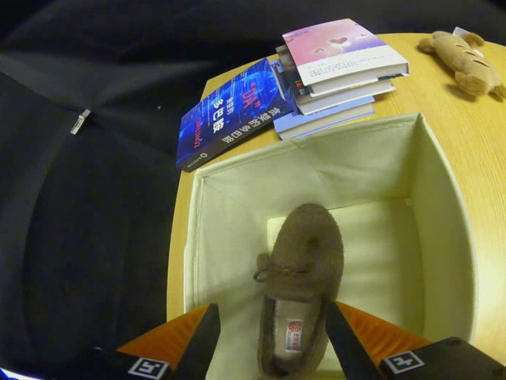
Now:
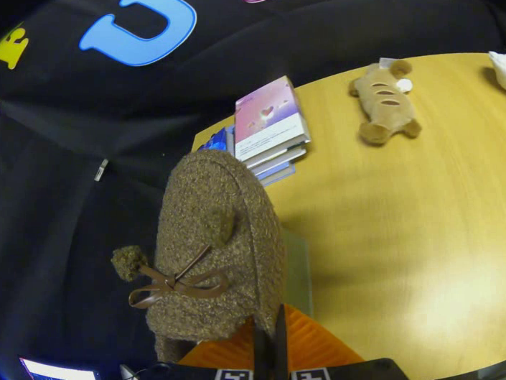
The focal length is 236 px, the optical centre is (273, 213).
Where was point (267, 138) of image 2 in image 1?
[352, 61]
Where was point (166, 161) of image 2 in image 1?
[163, 115]
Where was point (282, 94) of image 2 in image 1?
[354, 30]
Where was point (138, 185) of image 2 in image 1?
[124, 143]
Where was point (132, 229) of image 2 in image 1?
[112, 197]
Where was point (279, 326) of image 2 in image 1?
on the gripper
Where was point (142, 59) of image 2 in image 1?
out of view
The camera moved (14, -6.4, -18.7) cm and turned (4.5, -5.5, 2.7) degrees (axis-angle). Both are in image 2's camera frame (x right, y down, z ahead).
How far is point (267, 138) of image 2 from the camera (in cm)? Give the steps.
In image 1: (352, 61)
Lens distortion: too large to triangulate
Depth: about 44.8 cm
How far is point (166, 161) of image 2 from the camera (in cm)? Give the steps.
In image 1: (163, 115)
Lens distortion: too large to triangulate
Depth: about 103.7 cm
